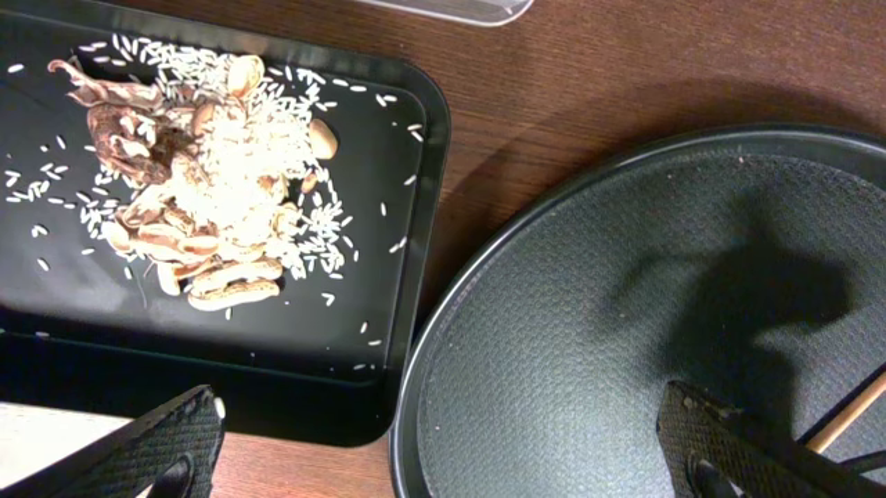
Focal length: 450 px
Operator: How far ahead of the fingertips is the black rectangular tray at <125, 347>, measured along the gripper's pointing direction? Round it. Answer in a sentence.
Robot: The remaining forward travel before the fingers are even with the black rectangular tray at <125, 347> is 13 cm.
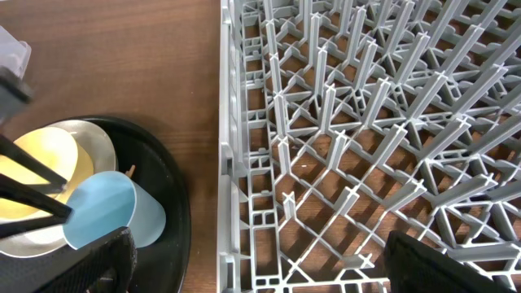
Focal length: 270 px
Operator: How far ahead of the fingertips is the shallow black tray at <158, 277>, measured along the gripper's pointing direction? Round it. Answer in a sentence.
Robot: The remaining forward travel before the fingers are even with the shallow black tray at <158, 277> is 14 cm.
